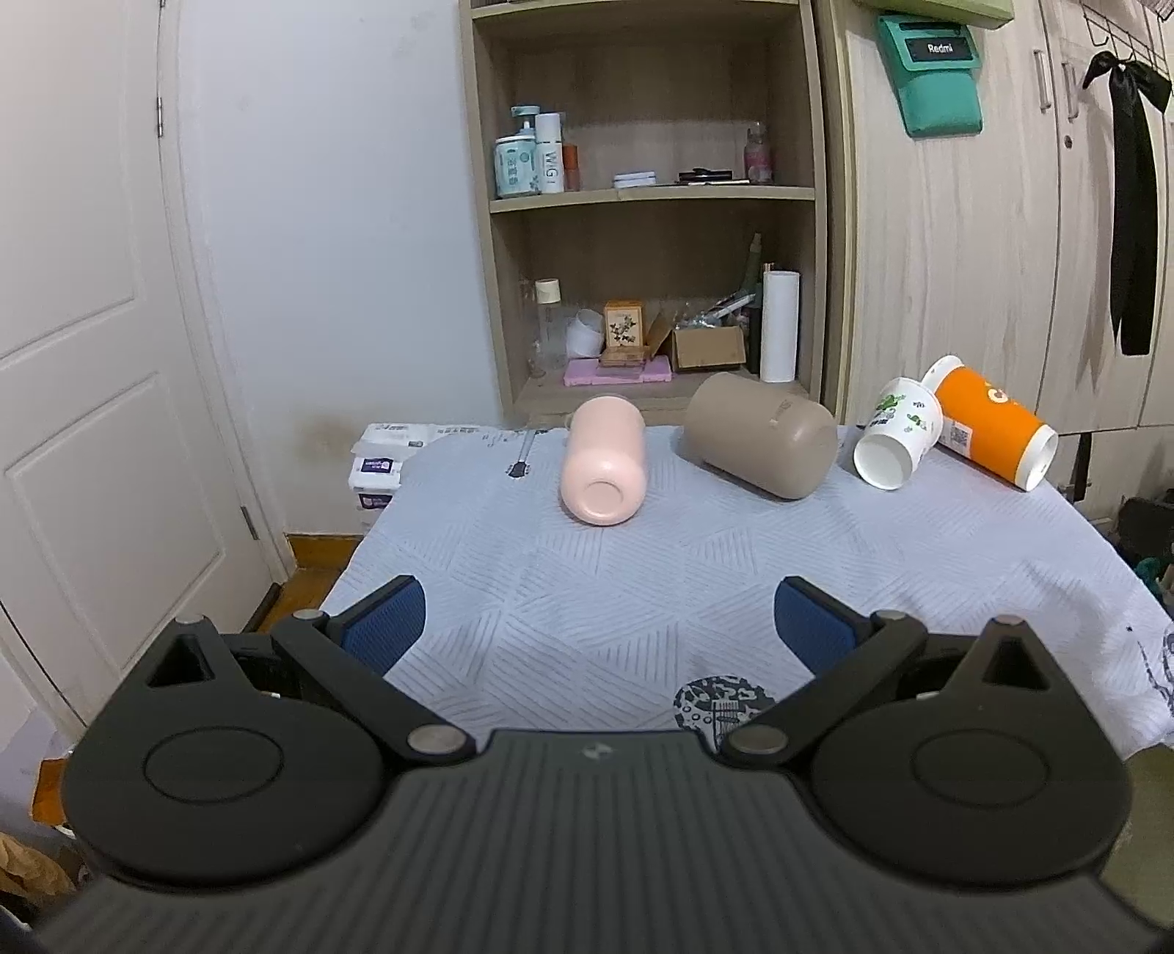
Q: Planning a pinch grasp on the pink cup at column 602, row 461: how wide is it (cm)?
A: 5.7 cm.
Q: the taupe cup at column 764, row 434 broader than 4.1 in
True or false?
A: False.
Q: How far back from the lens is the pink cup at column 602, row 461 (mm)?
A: 364 mm.
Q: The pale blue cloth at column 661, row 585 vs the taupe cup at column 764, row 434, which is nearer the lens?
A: The pale blue cloth.
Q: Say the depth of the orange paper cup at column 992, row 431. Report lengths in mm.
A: 382 mm.
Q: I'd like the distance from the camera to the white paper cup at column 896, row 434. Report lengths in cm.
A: 37.4 cm.
